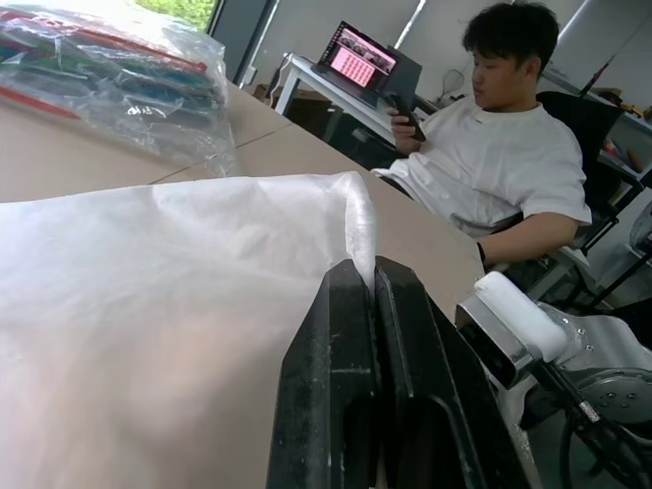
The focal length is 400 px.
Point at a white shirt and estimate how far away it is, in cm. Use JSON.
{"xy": [487, 167], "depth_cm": 106.0}
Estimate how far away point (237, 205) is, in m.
0.123
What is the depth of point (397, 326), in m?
0.066
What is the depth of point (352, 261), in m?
0.088
